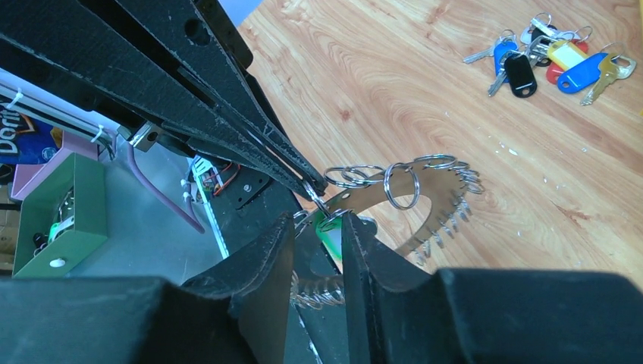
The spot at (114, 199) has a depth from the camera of 62.4 centimetres.
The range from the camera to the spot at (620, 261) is 24.7 centimetres.
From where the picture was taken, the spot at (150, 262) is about 51.0 centimetres away.
